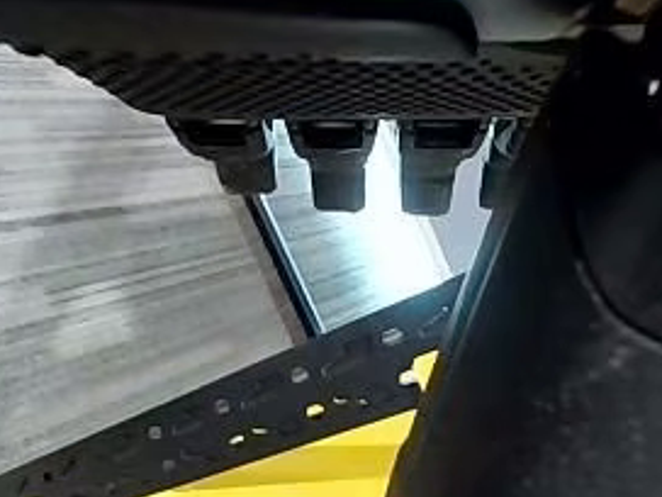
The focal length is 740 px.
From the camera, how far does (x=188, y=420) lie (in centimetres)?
39.8

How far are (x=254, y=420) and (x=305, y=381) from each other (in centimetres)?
4.3

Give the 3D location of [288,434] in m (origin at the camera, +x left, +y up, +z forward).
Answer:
(0.021, -0.093, 0.363)

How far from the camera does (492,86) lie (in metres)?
0.079

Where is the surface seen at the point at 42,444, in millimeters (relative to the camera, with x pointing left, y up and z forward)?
(272, -186, 705)

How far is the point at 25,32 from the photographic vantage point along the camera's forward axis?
6.4cm

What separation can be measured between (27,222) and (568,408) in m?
0.800

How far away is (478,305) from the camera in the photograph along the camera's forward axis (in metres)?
0.063

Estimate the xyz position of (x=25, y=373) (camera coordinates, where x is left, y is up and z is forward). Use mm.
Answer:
(292, -121, 719)

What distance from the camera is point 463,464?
63mm

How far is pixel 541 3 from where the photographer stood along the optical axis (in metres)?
0.056

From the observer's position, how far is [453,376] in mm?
65

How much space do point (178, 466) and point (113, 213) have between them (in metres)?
0.508

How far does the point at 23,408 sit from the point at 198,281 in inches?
10.58

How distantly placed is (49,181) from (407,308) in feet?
2.017

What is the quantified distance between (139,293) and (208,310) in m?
0.094

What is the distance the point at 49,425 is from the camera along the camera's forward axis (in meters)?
0.716

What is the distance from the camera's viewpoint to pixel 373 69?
0.081m
